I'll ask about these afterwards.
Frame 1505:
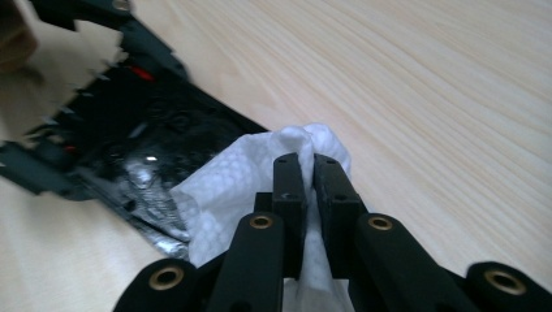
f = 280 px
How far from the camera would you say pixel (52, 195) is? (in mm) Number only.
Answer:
147
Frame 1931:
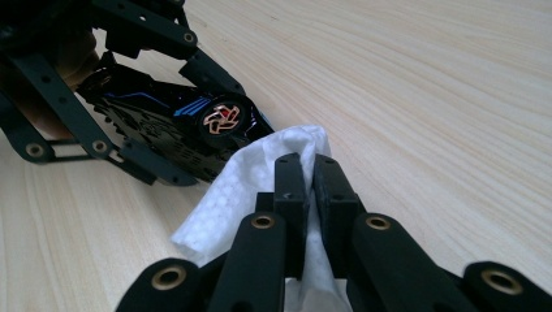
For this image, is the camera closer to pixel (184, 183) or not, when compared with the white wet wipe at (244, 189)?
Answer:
no
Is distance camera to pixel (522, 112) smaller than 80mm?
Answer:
no
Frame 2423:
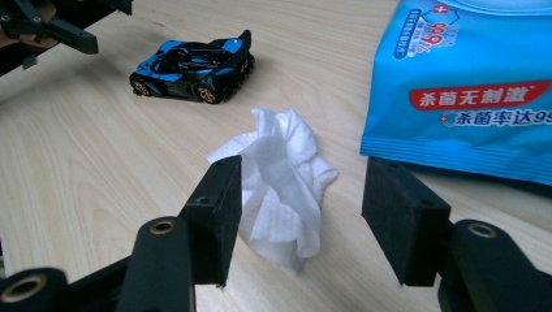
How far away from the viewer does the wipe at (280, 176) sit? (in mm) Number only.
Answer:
152
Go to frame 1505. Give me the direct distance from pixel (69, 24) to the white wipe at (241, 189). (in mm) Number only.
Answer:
136
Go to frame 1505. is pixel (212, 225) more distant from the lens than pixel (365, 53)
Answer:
no
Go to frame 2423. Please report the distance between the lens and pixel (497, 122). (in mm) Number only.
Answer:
124
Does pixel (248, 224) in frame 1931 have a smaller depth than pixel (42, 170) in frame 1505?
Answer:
yes
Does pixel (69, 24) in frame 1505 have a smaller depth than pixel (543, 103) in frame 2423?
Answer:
no
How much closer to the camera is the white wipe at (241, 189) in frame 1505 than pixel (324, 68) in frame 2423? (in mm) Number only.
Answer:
156
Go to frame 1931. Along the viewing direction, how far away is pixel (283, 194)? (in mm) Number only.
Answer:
76
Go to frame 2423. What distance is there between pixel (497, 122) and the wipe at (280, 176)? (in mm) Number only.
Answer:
103
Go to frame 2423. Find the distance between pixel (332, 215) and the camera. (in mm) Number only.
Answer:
160
